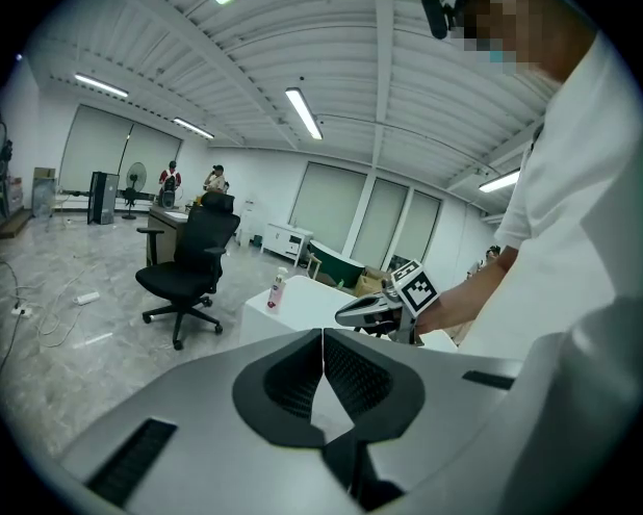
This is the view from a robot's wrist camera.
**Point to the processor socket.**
not in the image

